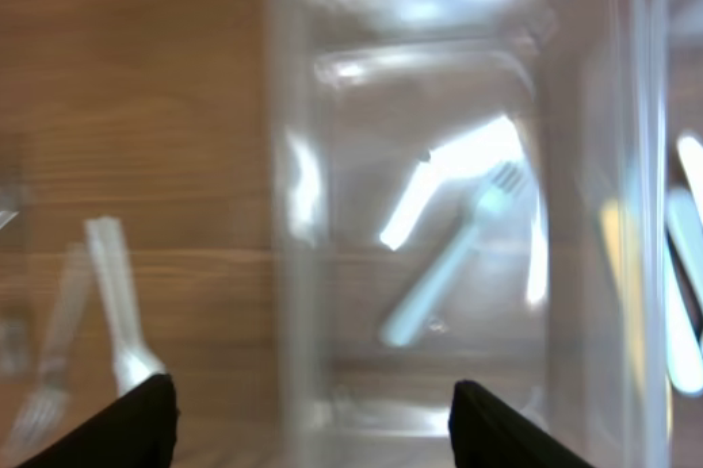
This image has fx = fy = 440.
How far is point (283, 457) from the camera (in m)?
0.34
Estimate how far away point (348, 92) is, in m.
0.33
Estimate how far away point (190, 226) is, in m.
0.35
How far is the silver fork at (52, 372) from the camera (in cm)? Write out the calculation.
Actual span ≈ 17.2 cm
Edges: (27, 451), (89, 257)
Apparent span = sqrt((89 - 27)^2 + (451 - 257)^2) = 204 px
Distance from the camera = focal length * actual span / apparent span = 440 * 17.2 / 204 = 37.1 cm
